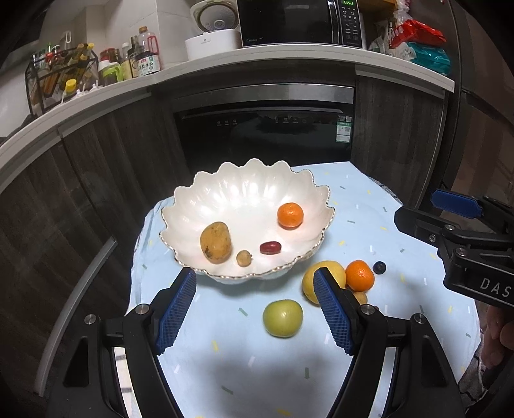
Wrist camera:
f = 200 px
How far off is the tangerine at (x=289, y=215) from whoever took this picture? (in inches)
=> Estimated at 12.6 in.
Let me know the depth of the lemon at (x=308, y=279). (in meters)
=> Maybe 0.225 m.
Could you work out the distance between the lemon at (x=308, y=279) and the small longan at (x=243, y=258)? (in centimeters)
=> roughly 9.7 cm
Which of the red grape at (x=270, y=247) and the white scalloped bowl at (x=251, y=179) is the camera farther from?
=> The white scalloped bowl is further.
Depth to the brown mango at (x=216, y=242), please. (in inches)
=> 11.1 in, roughly.
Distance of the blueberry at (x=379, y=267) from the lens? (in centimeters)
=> I'd say 24.9 cm.
